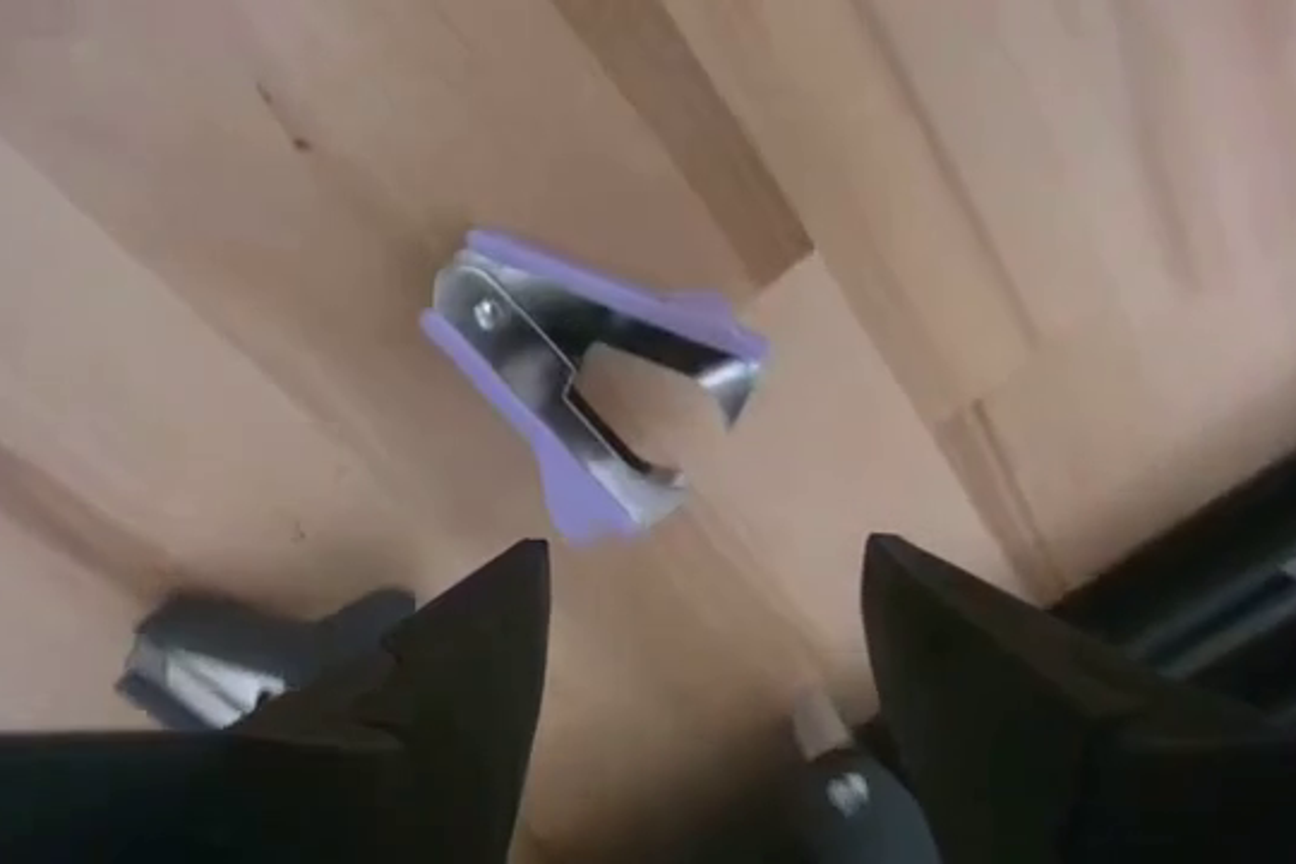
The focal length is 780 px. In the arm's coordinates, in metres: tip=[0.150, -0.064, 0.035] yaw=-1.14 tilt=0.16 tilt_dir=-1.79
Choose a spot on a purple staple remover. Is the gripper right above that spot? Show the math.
Purple staple remover: pixel (517, 344)
Spot straight below the gripper: (659, 415)
Gap right in the image ≈ -0.027 m
Gap up in the image ≈ 0.020 m
Image right, in the arm's axes = (cos(yaw), sin(yaw)) = (cos(-1.14), sin(-1.14)) = (0.418, -0.909)
Image up, in the arm's axes = (-sin(yaw), cos(yaw)) = (0.909, 0.418)
Move = gap right × image right + gap up × image up = -0.027 × (0.418, -0.909) + 0.020 × (0.909, 0.418) = (0.007, 0.033) m
Target = tip + move = (0.150, -0.064) + (0.007, 0.033) = (0.157, -0.031) m
Distance to move = √(0.007² + 0.033²) = 0.034 m
Lined up (within 0.02 m)? 0.034 ≥ 0.02, so no
